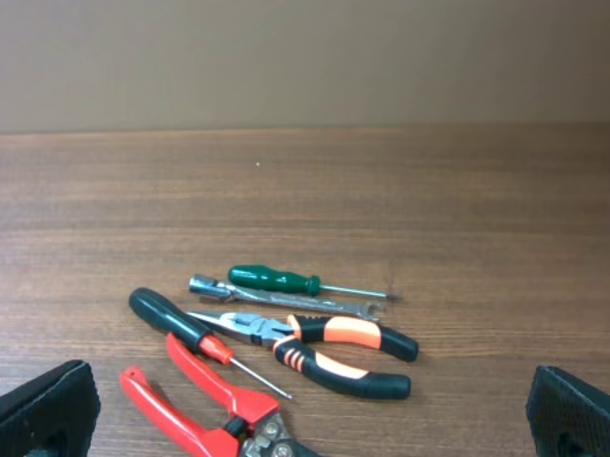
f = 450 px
What distance is the surface at (296, 424) from the camera at (millimeters)? A rough figure will do. Format: JSON

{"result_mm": 264}

I'd like the distance from the camera to the surface at (129, 287). In millimeters, please. A rough figure will do. Format: JSON

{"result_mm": 364}

Could you estimate how far the surface at (412, 339) is from the camera (millimeters)? A rough figure will do. Format: JSON

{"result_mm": 312}

From the surface at (366, 330), how far is the surface at (139, 356) (millimeters)? A rough figure will do. Format: JSON

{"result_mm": 157}

Is distance camera to the surface at (348, 299) smaller than 800 mm? Format: JSON

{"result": true}

Tell me which of the surface at (199, 431) and the surface at (366, 330) is more distant from the lens. Format: JSON

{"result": "surface at (366, 330)"}

Range to the surface at (139, 356) (millimeters)? A rough figure will do. Format: JSON

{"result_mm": 308}

need distance the surface at (348, 299) to the surface at (199, 431)
In millimeters, please. A rough figure will do. Format: JSON

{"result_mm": 147}

